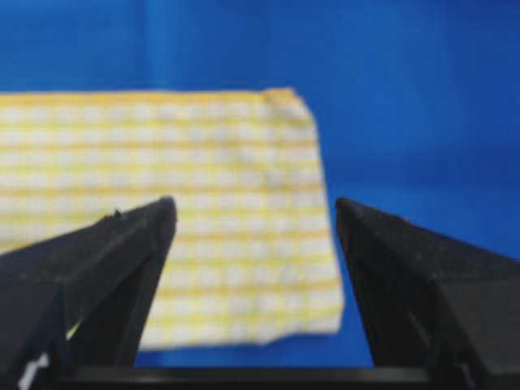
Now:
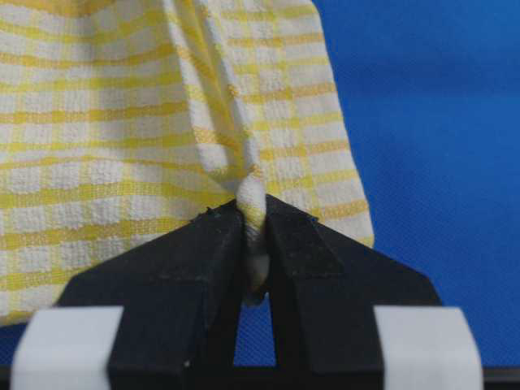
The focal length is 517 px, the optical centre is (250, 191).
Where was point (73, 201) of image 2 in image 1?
hidden
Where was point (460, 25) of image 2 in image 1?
[375, 132]
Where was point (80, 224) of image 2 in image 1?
hidden
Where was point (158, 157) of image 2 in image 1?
hidden
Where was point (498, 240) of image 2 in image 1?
hidden
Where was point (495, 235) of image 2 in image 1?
hidden
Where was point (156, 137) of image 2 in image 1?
hidden
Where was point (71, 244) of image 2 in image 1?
hidden
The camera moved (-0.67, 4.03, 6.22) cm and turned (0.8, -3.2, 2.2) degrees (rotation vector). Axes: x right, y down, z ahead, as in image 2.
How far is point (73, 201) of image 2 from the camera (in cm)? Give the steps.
Same point in image 1: hidden, so can't triangulate
Depth by eye ≈ 17.1 cm
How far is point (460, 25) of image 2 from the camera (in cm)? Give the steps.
Same point in image 1: (375, 132)
Lens distortion: small
Without the rotation = (375, 132) rotated by (-0.8, 3.2, -2.2) degrees = (404, 133)
Shift in y = 133 − 25 = 108 px
Pixels from centre = 133 − 191 = -58 px
Depth = (focal length × move down − pixels from centre × move ahead) ÷ shift = (517 × 4.03 − (-58) × 6.22) ÷ 108 = (2083.51 − (-360.76)) ÷ 108 = 2444.27 ÷ 108 = 22.6 cm
